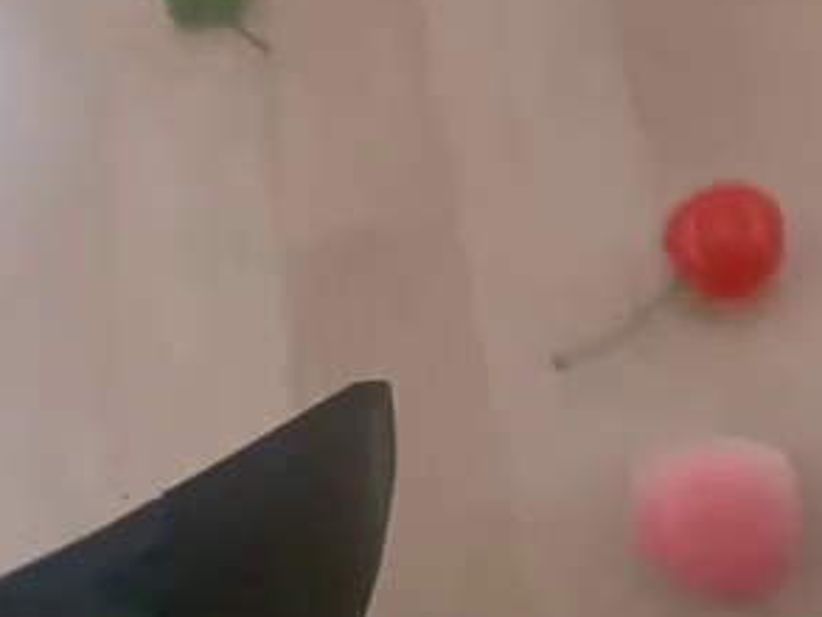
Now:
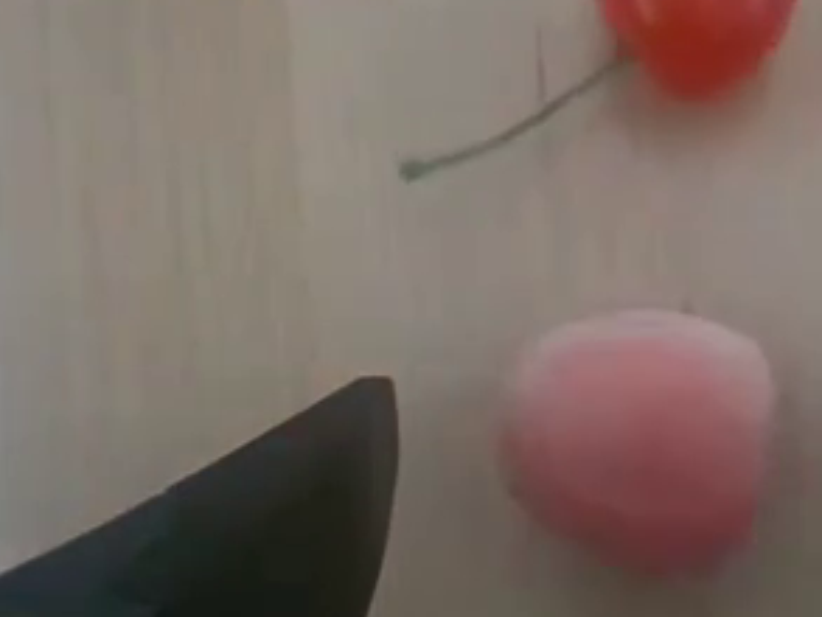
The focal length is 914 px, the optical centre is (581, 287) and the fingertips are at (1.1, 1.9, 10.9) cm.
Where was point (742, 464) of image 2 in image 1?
[784, 528]
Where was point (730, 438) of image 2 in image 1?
[774, 514]
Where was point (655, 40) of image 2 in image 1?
[700, 269]
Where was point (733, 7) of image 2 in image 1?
[748, 245]
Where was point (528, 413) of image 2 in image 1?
[647, 505]
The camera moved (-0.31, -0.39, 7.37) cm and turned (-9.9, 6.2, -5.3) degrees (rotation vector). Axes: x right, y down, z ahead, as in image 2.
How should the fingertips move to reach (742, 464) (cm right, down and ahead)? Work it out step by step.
Match in image 1: (784, 528)
Lens distortion: small
With the camera's turn undone = (784, 528) rotated by (9.9, -6.2, 5.3) degrees = (663, 375)
Disparity in y = 375 - 464 = -89 px
Pixels from centre = 375 - 287 = 88 px
Depth = (focal length × move down - pixels from centre × move ahead) / disparity = (914 × (-0.39) - 88 × 7.37) / (-89) = (-356.46 - 648.56) / (-89) = -1005.02 / (-89) = 11.3 cm
Right of the camera = (x - centre x) × depth / focal length = (742 - 581) × 11.3 / 914 = 2.0 cm
Down from the camera = (y - centre y) × depth / focal length = (464 - 287) × 11.3 / 914 = 2.2 cm
From the fingertips = (right, down, depth) - fingertips = (2.0, 2.2, 11.3) - (1.1, 1.9, 10.9) = (0.9, 0.3, 0.4) cm
Between the fingers? yes
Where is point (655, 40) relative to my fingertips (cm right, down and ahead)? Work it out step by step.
Match in image 1: (700, 269)
Lens distortion: small
With the camera's turn undone = (700, 269) rotated by (9.9, -6.2, 5.3) degrees = (610, 116)
Disparity in y = 116 - 40 = 76 px
Pixels from centre = 116 - 287 = -171 px
Depth = (focal length × move down - pixels from centre × move ahead) / disparity = (914 × (-0.39) - (-171) × 7.37) / 76 = (-356.46 - (-1260.27)) / 76 = 903.81 / 76 = 11.9 cm
Right of the camera = (x - centre x) × depth / focal length = (655 - 581) × 11.9 / 914 = 1.0 cm
Down from the camera = (y - centre y) × depth / focal length = (40 - 287) × 11.9 / 914 = -3.2 cm
From the fingertips = (right, down, depth) - fingertips = (1.0, -3.2, 11.9) - (1.1, 1.9, 10.9) = (-0.1, -5.1, 1.0) cm
Between the fingers? no
